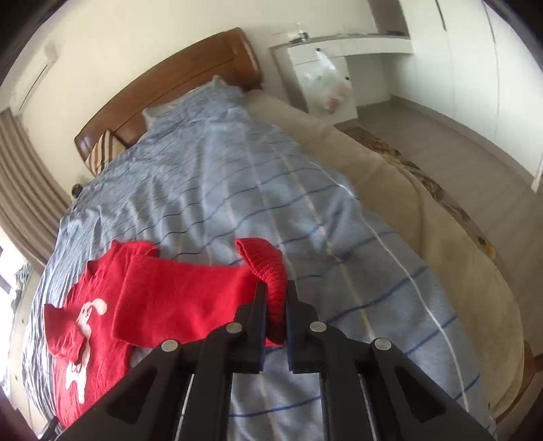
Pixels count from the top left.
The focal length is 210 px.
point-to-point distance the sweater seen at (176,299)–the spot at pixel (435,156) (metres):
1.51
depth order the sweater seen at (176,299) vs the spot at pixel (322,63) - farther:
spot at pixel (322,63)
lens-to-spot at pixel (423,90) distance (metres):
1.18
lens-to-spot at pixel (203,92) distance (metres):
1.14
